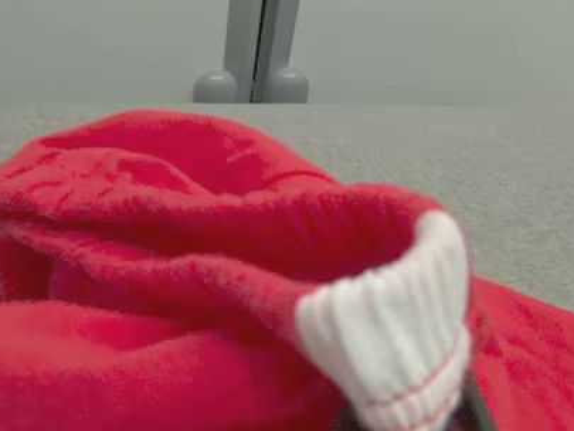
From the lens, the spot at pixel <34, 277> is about 16 centimeters away.
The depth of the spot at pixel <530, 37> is 75 centimeters.
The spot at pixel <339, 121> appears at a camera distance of 39 centimeters.
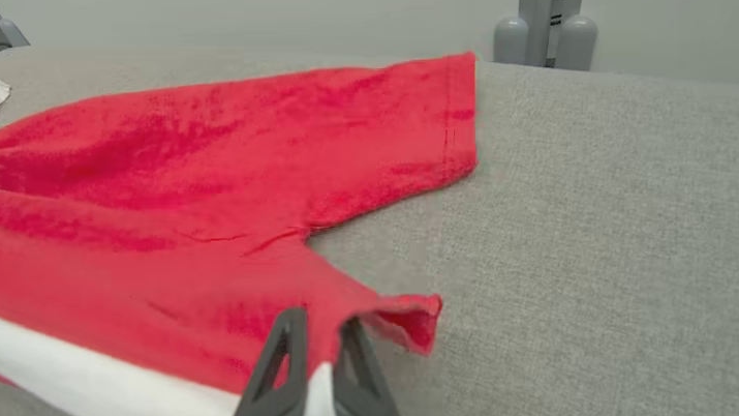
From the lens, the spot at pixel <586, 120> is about 34 centimeters away.
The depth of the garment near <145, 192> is 31 centimeters.
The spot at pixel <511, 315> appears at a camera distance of 25 centimeters.
